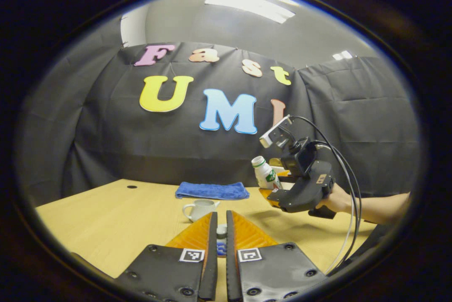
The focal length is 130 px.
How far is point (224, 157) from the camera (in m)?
0.816
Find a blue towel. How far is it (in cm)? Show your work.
Position in the image: (228, 192)
Edges: (176, 190), (247, 191)
Size in the image = √((247 − 176)² + (191 − 190)²) = 71 px
Real size ≈ 35.3 cm
Distance = focal length × real size / size in the image = 130 × 35.3 / 71 = 64.6 cm
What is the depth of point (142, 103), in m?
0.704
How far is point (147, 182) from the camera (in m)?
0.749
